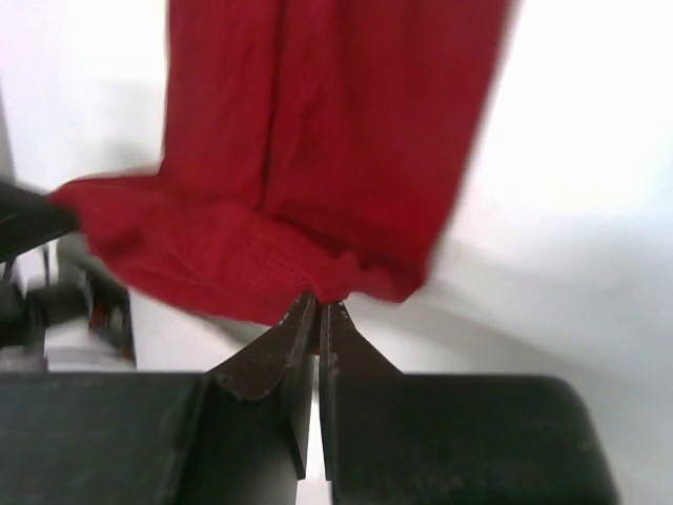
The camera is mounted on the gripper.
What distance is the cloth seen at (315, 147) from the camera at?
23.0 cm.
Does point (634, 437) lie farther from the camera than point (263, 154)? Return a boolean.
False
What's the camera's distance to point (51, 62)?
44.1 cm.
Is it point (432, 315) or point (263, 185) that's closer to the camera?
Point (432, 315).
Depth estimate for point (439, 295), please.
21.7 cm.
What's the depth of point (518, 44) in this frame?
16.5 cm.
